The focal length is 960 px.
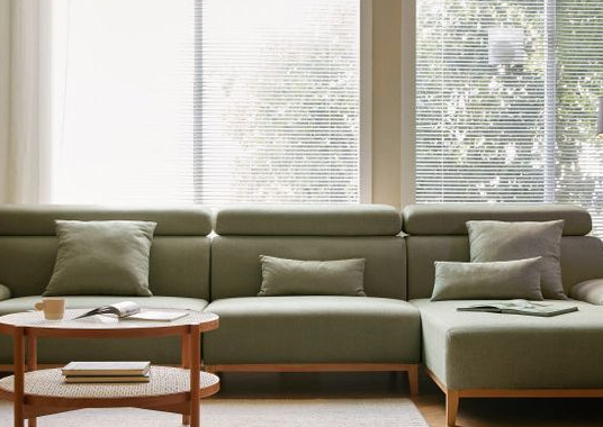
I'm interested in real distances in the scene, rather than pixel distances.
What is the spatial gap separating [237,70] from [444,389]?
265 centimetres

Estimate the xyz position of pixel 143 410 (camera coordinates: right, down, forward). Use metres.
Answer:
(-0.68, 0.85, 4.08)

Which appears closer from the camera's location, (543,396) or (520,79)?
(543,396)

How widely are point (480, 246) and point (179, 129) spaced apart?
196cm

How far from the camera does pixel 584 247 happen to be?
5.15 m

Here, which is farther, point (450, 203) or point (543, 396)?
point (450, 203)

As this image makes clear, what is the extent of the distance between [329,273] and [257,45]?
162 cm

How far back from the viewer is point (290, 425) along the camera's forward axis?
3.76m

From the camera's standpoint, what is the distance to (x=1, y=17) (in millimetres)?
5584

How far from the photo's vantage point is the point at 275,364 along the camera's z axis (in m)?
4.40

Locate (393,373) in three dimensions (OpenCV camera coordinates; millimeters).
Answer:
(490, 856, 5080)

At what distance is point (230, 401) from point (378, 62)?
239cm

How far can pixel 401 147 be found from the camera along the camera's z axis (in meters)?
5.72

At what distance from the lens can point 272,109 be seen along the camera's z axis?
5.76m

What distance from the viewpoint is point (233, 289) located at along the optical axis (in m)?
5.07

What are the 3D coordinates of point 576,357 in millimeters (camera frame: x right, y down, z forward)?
(1102, 579, 3805)

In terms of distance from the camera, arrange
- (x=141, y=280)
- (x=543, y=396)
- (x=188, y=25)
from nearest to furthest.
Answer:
(x=543, y=396)
(x=141, y=280)
(x=188, y=25)

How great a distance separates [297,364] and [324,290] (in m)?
0.58

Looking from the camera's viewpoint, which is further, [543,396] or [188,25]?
[188,25]

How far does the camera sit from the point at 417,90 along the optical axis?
5.76 metres

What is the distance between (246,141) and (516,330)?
245 centimetres

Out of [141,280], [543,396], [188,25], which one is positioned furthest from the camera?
[188,25]

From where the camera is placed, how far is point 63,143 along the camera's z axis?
5.64m
